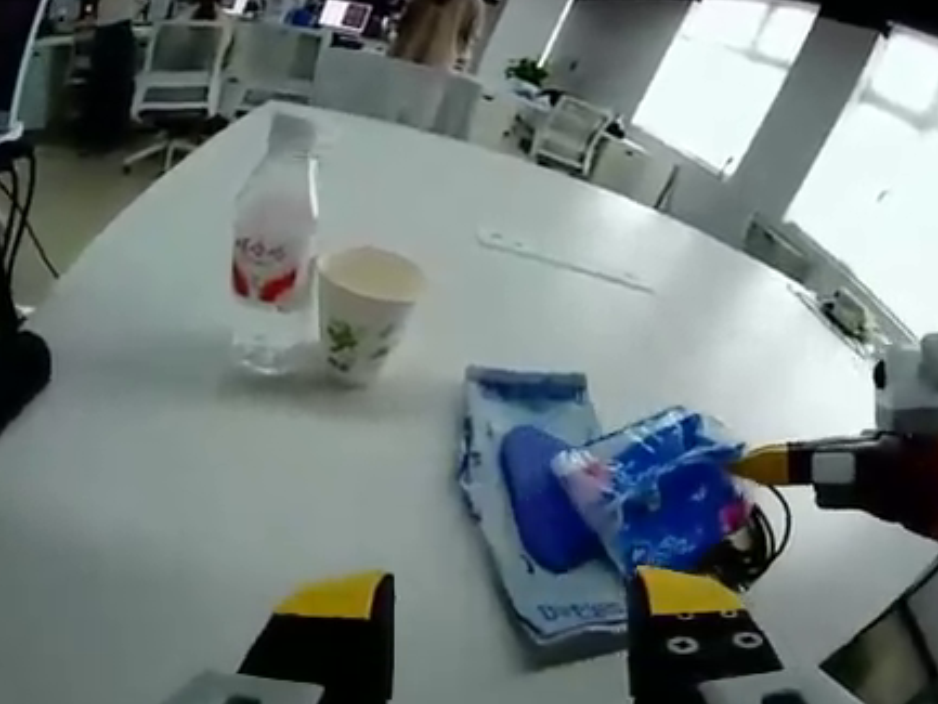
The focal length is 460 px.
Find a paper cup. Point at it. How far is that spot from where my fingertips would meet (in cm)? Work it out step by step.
Where the fingertips would meet: pixel (503, 552), depth ≈ 12.4 cm
Paper cup: pixel (371, 302), depth ≈ 26.2 cm
Forward = object depth − fingertip depth = 26.2 − 12.4 = 13.8 cm
Right of the fingertips ≈ -8.1 cm
Down from the fingertips ≈ -9.4 cm
Total distance = √(forward² + right² + down²) = √(13.8² + (-8.1)² + (-9.4)²) = 18.6 cm
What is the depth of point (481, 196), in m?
0.73
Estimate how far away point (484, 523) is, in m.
0.26
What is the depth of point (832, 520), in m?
0.42
